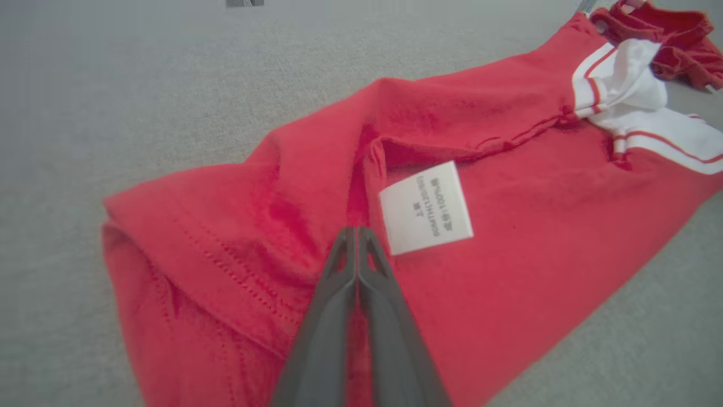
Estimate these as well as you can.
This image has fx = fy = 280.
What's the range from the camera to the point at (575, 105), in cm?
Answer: 18.1 centimeters
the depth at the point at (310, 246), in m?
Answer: 0.094 meters
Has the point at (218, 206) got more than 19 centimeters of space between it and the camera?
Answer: nope
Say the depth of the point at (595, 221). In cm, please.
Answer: 14.4 centimeters
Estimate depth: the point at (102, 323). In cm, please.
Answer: 9.2 centimeters
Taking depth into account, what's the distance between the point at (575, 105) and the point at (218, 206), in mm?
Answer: 220 millimeters
